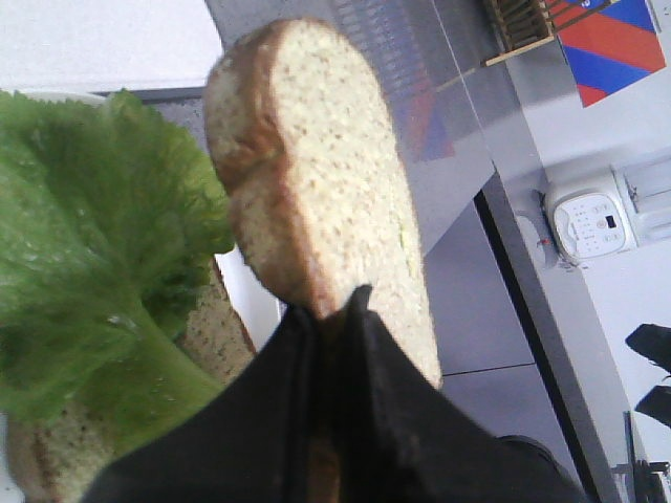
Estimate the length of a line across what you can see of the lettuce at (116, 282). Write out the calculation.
Real span: about 13.2 cm
Endpoints: (116, 93), (116, 440)
Apparent span = 440 - 93 = 347 px
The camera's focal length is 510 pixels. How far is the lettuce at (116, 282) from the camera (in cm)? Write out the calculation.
Depth = focal length * real span / apparent span = 510 * 13.2 / 347 = 19.4 cm
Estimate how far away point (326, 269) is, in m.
0.111
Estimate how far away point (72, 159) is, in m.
0.192
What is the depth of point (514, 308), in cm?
112.0
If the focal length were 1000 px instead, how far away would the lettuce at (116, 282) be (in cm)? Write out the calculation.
Depth = focal length * real span / apparent span = 1000 * 13.2 / 347 = 38.0 cm
